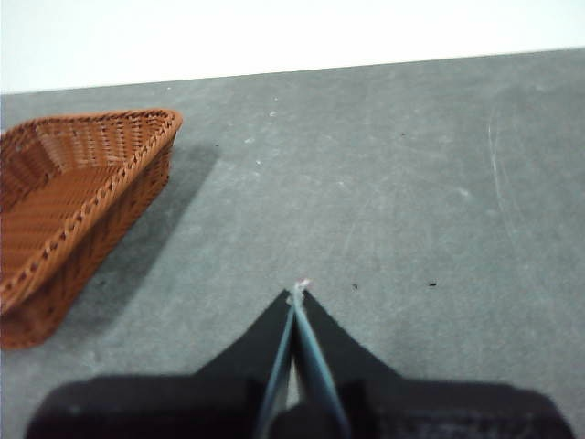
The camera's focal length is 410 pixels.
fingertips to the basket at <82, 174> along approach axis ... 34.5 centimeters
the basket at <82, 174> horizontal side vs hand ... Left
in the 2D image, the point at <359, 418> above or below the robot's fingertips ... Below
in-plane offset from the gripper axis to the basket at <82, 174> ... 24.7 centimeters left / 5.2 centimeters down
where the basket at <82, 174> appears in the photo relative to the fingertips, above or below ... Above
